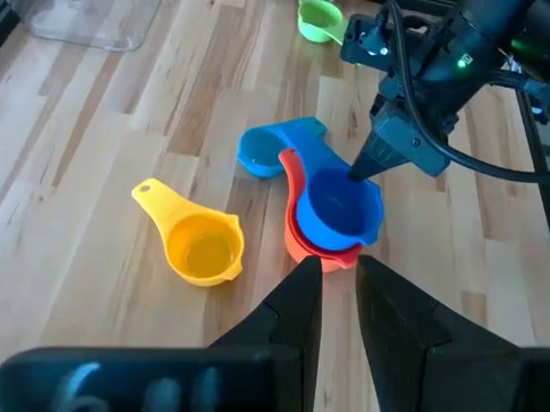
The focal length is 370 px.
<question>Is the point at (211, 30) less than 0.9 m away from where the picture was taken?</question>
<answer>yes</answer>
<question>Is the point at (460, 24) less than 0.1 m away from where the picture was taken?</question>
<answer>no</answer>
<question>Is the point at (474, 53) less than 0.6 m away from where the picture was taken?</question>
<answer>yes</answer>
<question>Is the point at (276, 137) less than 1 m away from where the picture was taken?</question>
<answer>yes</answer>
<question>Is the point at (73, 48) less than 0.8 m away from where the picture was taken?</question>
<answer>yes</answer>
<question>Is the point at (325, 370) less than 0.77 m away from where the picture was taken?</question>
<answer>yes</answer>
